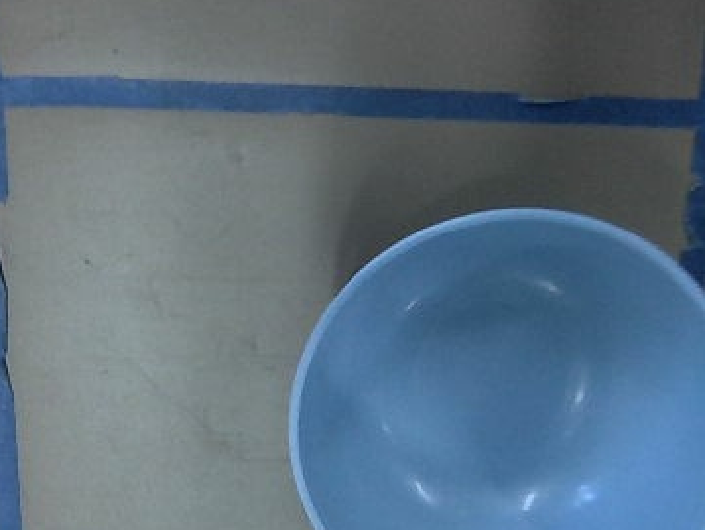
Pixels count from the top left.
Estimate the distance from the camera to point column 646, row 324. In centimeters, please. Tell me briefly.
Answer: Its depth is about 28.9 centimeters.
What's the z-distance of point column 174, row 331 from the camera, in centimeters? Tell me briefly.
Answer: Roughly 32.1 centimeters.
What's the distance to point column 2, row 184 from the camera position, in centimeters? Tell me briefly.
Answer: Its depth is about 31.0 centimeters.
Quick one: depth of point column 158, row 14, in centimeters? Tell me briefly.
Answer: Roughly 30.0 centimeters.
